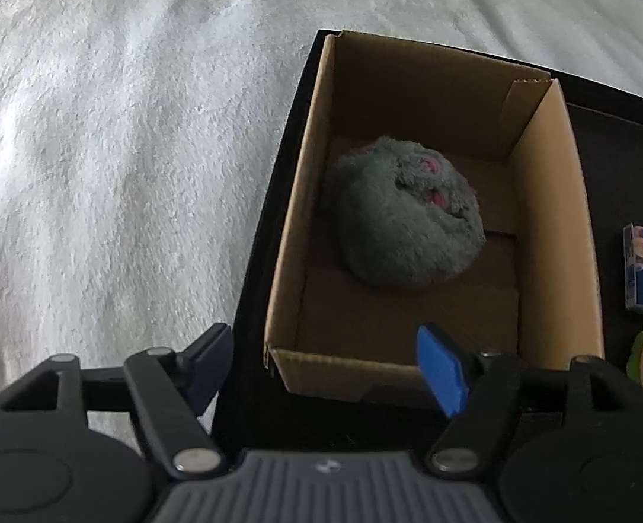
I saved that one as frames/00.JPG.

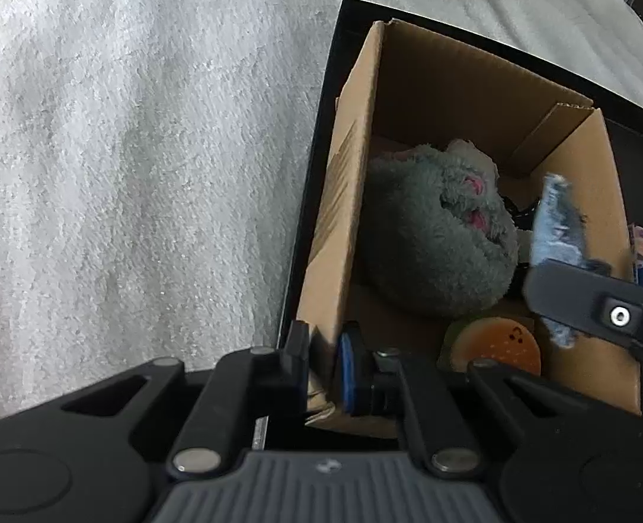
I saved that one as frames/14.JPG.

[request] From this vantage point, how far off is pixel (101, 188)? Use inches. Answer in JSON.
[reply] {"answer_in": 9.2}
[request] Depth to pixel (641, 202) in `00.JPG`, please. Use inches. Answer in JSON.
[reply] {"answer_in": 11.8}
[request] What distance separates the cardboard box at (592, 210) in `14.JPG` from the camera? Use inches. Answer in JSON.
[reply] {"answer_in": 8.3}
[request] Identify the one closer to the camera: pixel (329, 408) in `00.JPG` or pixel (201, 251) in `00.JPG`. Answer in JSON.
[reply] {"answer": "pixel (329, 408) in `00.JPG`"}
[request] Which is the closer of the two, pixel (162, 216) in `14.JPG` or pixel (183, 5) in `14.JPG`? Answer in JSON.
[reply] {"answer": "pixel (162, 216) in `14.JPG`"}
